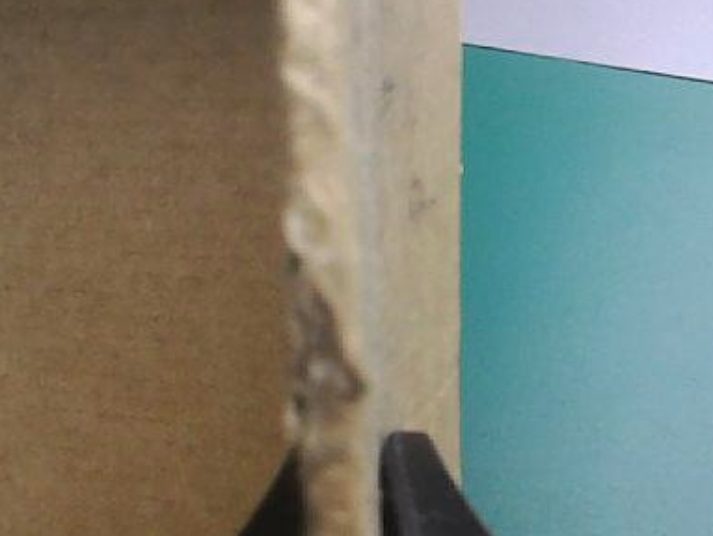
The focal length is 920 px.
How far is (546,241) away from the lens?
0.520 meters

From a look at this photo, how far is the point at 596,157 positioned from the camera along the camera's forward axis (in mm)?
543

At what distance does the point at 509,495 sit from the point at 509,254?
0.140m

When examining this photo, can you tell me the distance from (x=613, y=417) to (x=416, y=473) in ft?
1.233

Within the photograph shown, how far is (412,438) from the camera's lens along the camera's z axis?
0.117m

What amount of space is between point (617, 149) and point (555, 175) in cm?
3.9

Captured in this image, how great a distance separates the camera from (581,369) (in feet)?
1.558

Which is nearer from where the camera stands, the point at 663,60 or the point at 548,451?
the point at 548,451

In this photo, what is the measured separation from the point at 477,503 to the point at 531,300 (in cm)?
11.6

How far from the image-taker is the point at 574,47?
1.944 feet

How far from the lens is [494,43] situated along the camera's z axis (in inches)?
23.97

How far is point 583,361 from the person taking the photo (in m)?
0.477

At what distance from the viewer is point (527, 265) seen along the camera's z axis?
1.687ft

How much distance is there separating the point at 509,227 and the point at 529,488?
0.154 metres

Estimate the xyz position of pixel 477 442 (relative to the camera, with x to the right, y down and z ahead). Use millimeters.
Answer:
(61, 88, 466)

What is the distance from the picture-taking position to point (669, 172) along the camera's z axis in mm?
527

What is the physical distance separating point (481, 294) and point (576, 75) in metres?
0.168

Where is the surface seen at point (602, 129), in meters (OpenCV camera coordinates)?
(0.148, -0.083, 0.554)

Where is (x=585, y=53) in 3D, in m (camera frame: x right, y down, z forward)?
(0.146, -0.138, 0.589)
